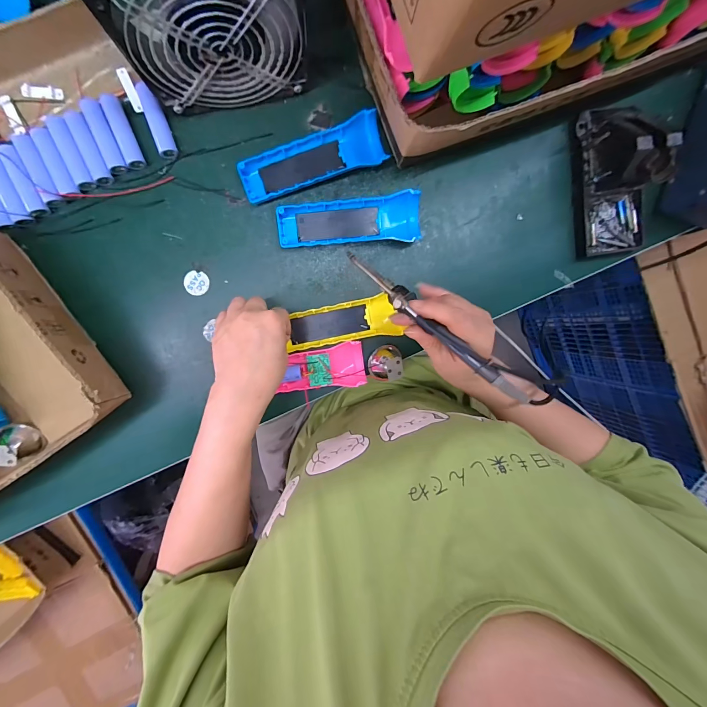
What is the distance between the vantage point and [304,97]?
346mm

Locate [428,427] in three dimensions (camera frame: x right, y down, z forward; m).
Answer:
(0.062, 0.061, 0.264)

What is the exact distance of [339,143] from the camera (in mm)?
344

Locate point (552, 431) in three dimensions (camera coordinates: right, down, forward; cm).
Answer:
(20.6, 8.1, 33.2)

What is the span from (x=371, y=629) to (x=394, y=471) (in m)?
0.09

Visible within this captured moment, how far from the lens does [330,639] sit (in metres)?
0.17

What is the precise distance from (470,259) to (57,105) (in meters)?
0.46

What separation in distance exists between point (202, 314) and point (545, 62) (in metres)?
0.43

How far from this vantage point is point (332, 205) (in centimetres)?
34.7

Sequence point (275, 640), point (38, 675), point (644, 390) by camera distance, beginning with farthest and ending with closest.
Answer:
point (644, 390) → point (38, 675) → point (275, 640)

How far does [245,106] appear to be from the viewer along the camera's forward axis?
1.121ft

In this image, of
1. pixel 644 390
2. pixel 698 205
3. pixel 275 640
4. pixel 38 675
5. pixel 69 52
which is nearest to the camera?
pixel 275 640

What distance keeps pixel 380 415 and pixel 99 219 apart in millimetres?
365

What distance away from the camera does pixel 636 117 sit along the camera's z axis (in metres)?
0.34

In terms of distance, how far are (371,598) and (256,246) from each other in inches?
13.29

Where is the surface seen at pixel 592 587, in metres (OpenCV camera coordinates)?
(0.127, 0.125, 0.171)

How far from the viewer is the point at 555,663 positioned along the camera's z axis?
5.69 inches

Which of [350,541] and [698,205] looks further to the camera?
[698,205]

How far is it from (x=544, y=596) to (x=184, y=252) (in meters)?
0.42

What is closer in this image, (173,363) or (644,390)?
(173,363)

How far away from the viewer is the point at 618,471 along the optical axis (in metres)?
0.31

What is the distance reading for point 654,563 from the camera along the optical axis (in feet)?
0.59

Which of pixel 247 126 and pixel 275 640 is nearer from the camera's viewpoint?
pixel 275 640
